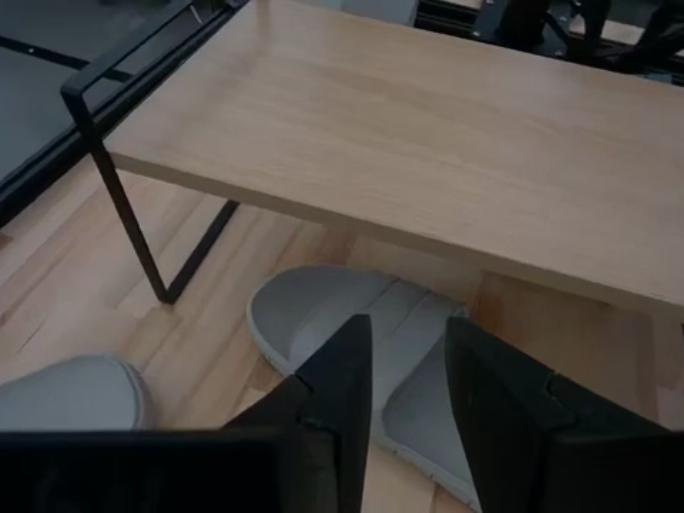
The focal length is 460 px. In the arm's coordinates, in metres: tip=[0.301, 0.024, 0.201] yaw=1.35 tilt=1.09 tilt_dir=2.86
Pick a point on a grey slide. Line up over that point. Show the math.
Grey slide: at (334, 308)
Where the gripper would land: (376, 444)
Offset right in the picture ≈ -0.016 m
Offset up in the picture ≈ 0.120 m
Picture right, in the arm's axes = (cos(yaw), sin(yaw)) = (cos(1.35), sin(1.35)) = (0.219, 0.976)
Picture up, in the arm's axes = (-sin(yaw), cos(yaw)) = (-0.976, 0.219)
Move = offset right × picture right + offset up × picture up = -0.016 × (0.219, 0.976) + 0.120 × (-0.976, 0.219) = (-0.121, 0.011) m
Target = tip + move = (0.301, 0.024) + (-0.121, 0.011) = (0.180, 0.035) m
Length of the move = √((-0.121)² + 0.011²) = 0.121 m
Lined up before moving (within 0.02 m)? 0.121 ≥ 0.02, so no
